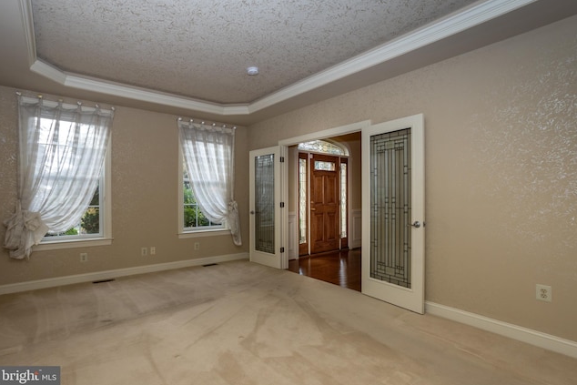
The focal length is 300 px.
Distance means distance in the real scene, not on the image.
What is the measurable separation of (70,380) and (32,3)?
2.96 m

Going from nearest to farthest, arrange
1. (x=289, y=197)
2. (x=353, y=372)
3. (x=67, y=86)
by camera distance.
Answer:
1. (x=353, y=372)
2. (x=67, y=86)
3. (x=289, y=197)

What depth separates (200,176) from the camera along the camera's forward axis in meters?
5.46

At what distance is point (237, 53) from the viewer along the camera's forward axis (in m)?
3.38

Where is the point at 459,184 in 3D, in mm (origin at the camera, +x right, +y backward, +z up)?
(1736, -3065, 83)

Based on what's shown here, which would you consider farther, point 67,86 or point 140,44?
point 67,86

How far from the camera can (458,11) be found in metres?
2.59

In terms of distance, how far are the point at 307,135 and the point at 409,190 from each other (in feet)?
6.57

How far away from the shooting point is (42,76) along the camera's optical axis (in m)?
3.58

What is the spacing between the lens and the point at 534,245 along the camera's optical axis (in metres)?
2.59

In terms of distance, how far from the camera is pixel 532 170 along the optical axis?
261 centimetres

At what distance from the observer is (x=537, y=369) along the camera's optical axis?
221cm

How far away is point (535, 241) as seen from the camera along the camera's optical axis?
2.59m

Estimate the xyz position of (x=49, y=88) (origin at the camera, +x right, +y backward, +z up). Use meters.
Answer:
(-3.17, -3.99, 1.37)

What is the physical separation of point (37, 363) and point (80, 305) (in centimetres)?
130

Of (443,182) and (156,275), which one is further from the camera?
(156,275)

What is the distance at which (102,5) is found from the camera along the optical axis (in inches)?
101

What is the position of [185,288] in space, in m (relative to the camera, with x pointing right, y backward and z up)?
(-1.40, -4.06, -1.30)

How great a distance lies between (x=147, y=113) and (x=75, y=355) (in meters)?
3.74

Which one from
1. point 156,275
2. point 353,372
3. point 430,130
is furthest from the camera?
point 156,275

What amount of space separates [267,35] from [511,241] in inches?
119

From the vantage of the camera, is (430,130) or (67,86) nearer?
(430,130)

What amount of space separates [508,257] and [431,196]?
2.90 feet
